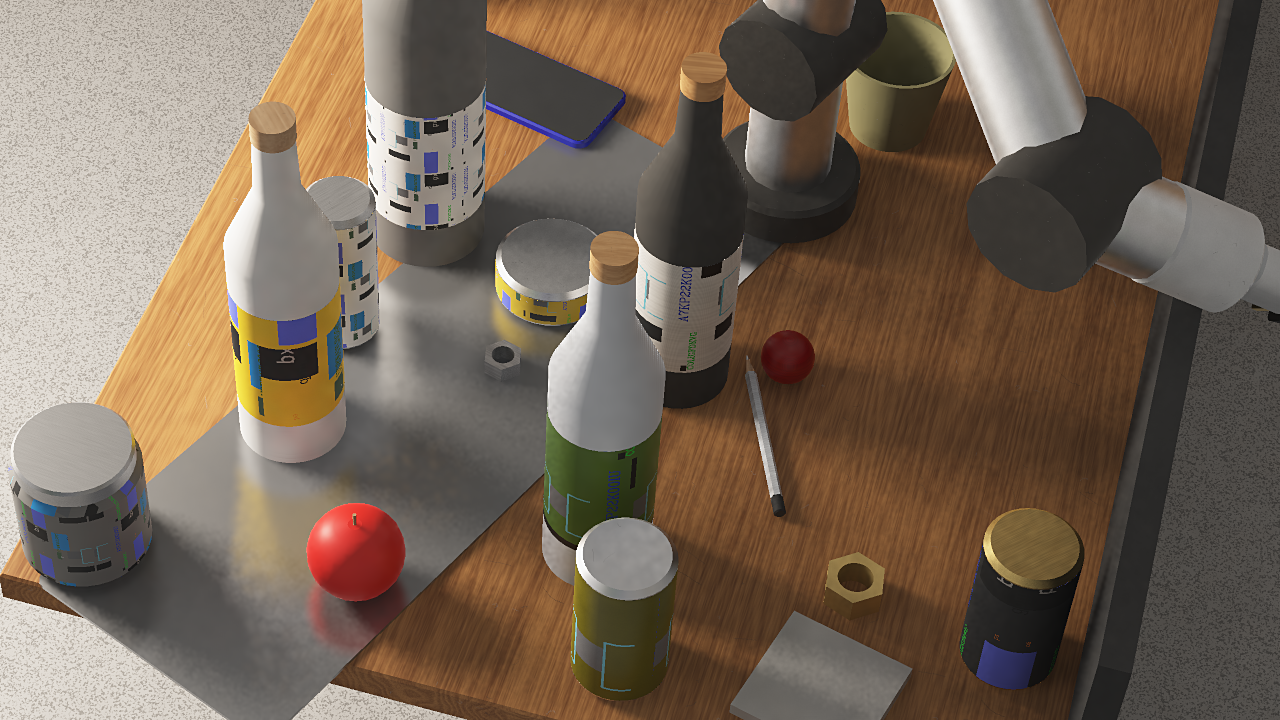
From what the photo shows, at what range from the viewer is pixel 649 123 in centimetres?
219.7

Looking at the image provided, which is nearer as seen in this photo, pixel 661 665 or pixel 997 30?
pixel 997 30

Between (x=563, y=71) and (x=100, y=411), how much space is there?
553 millimetres

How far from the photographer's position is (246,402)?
1.915m

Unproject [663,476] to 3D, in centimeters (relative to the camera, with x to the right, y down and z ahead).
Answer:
(1.7, 8.3, 195.7)

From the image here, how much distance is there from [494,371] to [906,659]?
37.4 centimetres

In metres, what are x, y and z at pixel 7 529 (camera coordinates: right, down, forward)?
(-0.619, 0.166, 2.679)

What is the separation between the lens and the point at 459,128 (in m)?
1.981

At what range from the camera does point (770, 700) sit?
1.823 metres

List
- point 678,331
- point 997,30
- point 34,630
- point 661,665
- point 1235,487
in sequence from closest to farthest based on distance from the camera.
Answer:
point 997,30 < point 661,665 < point 678,331 < point 34,630 < point 1235,487

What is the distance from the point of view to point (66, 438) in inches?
71.64

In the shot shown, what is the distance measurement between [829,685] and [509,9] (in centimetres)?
71.7

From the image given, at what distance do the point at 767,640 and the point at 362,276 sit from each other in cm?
39.3

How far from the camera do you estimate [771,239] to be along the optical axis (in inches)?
82.93

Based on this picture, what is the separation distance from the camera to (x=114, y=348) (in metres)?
2.841

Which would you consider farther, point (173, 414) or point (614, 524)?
point (173, 414)

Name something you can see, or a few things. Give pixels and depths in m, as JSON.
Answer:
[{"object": "phone", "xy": [547, 94], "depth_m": 2.198}, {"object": "can", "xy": [623, 608], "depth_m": 1.745}]

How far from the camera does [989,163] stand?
2186mm
